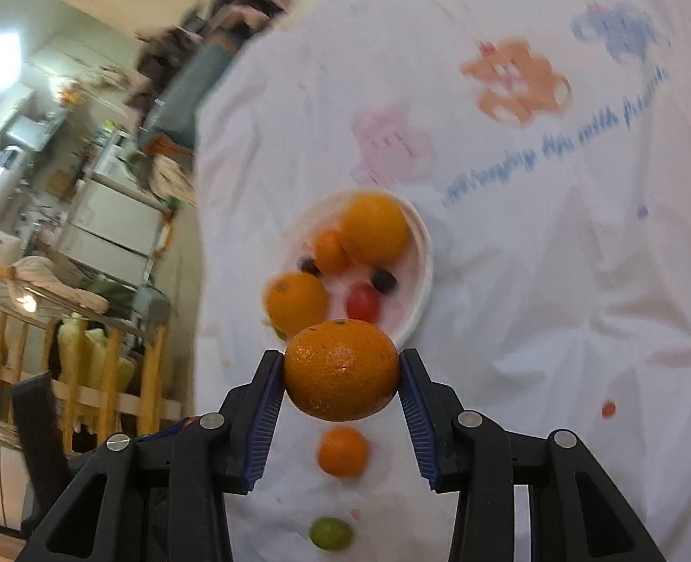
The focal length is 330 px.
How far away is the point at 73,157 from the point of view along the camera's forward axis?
216.5 cm

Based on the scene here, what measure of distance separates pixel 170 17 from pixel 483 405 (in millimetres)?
1931

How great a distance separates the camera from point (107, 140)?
2151mm

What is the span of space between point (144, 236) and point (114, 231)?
28.0 centimetres

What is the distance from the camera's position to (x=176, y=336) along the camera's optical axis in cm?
164.3

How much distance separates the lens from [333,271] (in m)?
0.323

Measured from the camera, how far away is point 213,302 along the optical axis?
16.03 inches

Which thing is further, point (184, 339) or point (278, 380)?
point (184, 339)

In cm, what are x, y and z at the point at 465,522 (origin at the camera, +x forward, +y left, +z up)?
(4.5, -2.2, -4.4)

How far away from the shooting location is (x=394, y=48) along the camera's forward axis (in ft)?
1.320

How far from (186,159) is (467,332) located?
1.946 ft

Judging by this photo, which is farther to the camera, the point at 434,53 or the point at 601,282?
the point at 434,53

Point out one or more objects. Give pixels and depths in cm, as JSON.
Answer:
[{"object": "small round green fruit", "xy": [331, 535], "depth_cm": 19.8}]

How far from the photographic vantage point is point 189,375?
4.670 ft

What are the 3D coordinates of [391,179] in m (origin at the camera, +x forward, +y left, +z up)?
(0.330, -0.048, 0.106)

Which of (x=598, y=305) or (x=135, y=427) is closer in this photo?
(x=598, y=305)

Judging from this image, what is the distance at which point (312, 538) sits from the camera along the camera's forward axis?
202 mm

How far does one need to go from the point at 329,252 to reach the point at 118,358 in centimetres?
157.9
